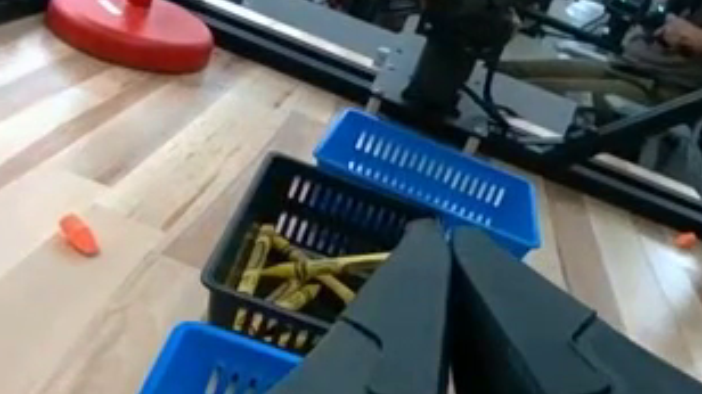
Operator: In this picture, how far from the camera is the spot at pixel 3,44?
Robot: 58.5 cm
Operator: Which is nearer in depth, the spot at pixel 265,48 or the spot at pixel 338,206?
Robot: the spot at pixel 338,206
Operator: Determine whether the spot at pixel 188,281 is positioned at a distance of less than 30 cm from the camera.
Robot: no
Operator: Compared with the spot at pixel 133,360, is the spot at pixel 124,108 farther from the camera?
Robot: yes
